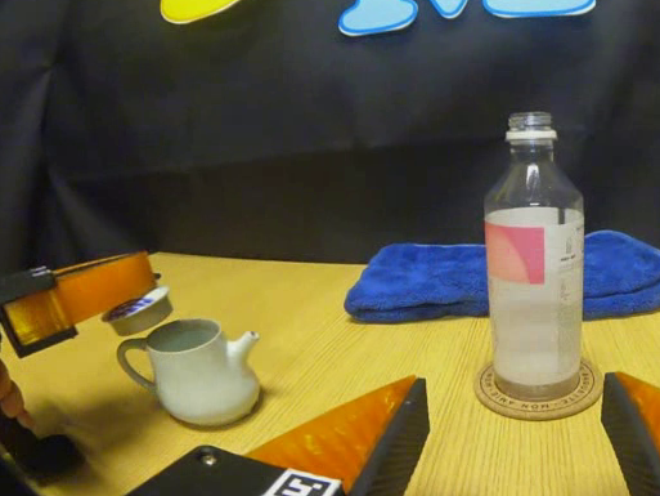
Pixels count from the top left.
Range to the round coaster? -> About 21.7 cm from the camera.
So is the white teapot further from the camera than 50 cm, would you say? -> No.
